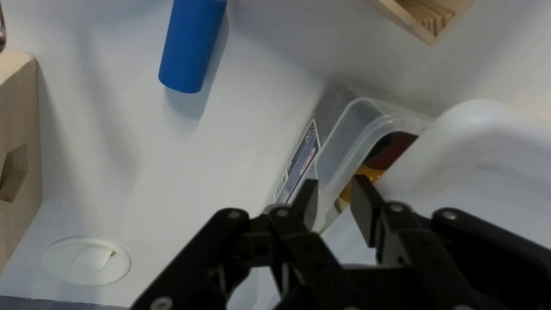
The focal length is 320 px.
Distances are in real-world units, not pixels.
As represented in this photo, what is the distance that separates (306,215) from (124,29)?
0.178 metres

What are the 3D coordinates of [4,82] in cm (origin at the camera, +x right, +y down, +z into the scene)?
(-15.3, -4.2, 17.7)

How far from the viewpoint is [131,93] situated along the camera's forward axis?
239mm

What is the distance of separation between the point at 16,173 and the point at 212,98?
156 millimetres

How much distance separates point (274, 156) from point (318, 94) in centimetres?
7.1

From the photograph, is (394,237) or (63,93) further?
(63,93)

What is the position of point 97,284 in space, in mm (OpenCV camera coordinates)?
(-209, 147, 366)

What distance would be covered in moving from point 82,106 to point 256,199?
6.76 inches

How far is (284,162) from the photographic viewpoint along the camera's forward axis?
0.980 feet

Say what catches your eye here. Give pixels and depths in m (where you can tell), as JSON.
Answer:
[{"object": "clear container", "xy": [344, 129]}, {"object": "blue cylinder", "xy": [189, 47], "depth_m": 0.199}]

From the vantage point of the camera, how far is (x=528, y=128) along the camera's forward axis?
141 millimetres

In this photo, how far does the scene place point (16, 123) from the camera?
204 millimetres

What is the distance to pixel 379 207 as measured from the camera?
0.131 metres

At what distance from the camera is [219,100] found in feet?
0.828

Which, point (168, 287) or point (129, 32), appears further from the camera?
point (129, 32)

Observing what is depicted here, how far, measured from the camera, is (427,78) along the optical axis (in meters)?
0.268

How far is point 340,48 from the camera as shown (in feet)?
0.792

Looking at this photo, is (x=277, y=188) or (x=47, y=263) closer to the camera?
(x=277, y=188)
